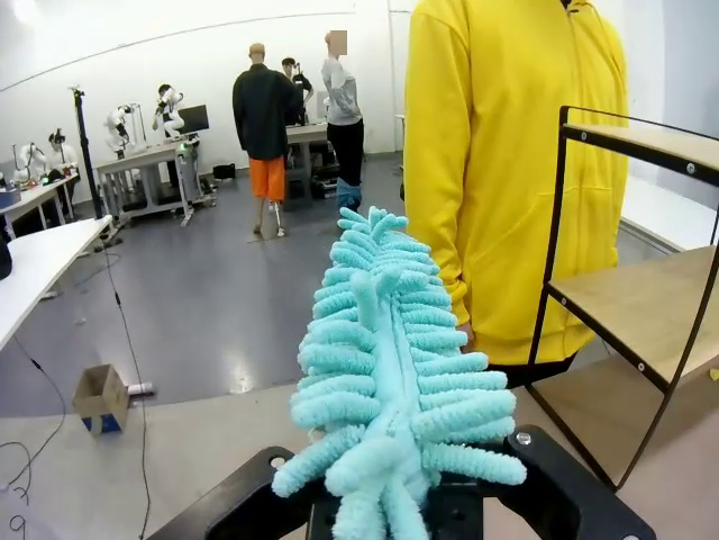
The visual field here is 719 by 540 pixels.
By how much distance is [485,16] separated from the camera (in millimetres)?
477

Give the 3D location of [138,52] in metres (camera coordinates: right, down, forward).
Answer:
(-3.311, -3.443, 4.481)

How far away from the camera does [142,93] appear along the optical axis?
4.787 m

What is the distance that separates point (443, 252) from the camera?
0.639 metres

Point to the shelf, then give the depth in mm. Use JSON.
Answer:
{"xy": [658, 305], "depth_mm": 371}

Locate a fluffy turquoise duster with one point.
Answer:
(389, 359)

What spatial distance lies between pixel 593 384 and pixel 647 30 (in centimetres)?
188.0

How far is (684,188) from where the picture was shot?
5.386 feet

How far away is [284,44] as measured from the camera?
5.099 metres

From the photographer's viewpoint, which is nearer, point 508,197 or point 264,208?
point 508,197

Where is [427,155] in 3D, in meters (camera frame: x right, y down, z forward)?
(0.089, -0.202, 0.578)

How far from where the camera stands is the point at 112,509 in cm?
122.9

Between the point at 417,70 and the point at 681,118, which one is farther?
the point at 681,118

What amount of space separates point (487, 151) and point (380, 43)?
6003 millimetres

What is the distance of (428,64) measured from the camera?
0.516m

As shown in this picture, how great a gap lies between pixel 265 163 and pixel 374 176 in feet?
6.556

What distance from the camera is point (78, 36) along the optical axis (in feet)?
13.018

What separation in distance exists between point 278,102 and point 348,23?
3.319 m

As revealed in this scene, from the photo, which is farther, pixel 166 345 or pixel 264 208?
pixel 264 208
